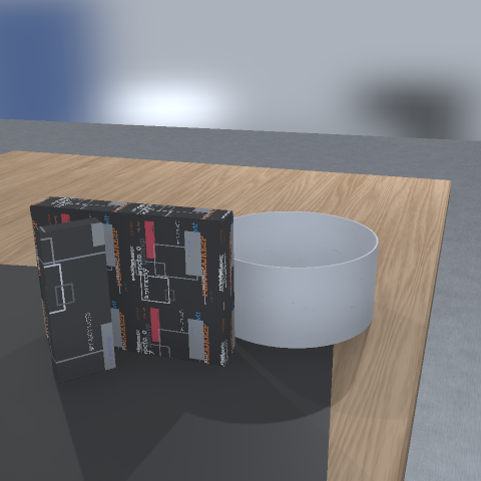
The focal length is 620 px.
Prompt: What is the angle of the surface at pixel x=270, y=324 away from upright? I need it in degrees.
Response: Approximately 1°

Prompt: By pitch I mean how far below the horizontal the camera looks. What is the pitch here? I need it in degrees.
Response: Approximately 20°

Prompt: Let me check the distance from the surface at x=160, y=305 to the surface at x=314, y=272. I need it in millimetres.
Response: Approximately 98 millimeters

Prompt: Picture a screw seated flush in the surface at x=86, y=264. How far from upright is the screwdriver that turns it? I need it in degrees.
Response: Approximately 90°

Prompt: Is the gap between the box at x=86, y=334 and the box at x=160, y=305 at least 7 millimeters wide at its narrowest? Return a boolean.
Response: True

